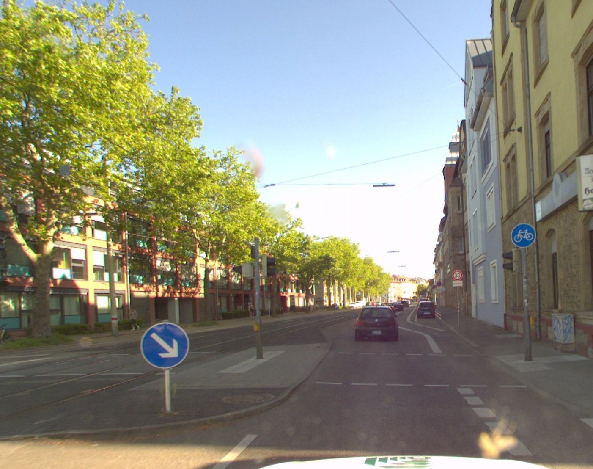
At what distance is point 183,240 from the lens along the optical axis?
129 ft

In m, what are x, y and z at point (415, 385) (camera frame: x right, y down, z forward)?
(2.17, 2.73, 7.02)

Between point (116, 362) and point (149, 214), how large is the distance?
1641 cm

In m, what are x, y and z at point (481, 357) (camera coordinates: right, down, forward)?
(5.08, 3.27, 10.21)

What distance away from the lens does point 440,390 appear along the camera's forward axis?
6.49 meters

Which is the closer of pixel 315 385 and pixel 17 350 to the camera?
pixel 315 385

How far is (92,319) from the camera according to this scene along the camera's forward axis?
34344mm

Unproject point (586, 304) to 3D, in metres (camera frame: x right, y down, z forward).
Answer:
(7.24, 1.62, 8.87)

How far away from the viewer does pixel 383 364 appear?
962 cm

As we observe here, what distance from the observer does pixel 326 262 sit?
67.3 meters

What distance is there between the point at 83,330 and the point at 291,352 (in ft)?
78.2

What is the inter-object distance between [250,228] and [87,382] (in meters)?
32.2

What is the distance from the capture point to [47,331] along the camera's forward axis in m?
24.4

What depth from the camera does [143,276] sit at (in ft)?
138

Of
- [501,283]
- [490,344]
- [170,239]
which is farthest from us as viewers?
[170,239]

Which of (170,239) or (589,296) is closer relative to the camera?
(589,296)

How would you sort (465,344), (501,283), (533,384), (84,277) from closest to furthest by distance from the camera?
(533,384) < (465,344) < (501,283) < (84,277)

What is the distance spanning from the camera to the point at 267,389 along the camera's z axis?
7056 mm

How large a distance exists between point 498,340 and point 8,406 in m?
13.2

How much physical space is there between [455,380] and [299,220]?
48.4 m

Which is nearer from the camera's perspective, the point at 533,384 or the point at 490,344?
the point at 533,384

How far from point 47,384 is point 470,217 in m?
25.1

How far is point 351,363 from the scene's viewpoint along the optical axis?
9.87 meters
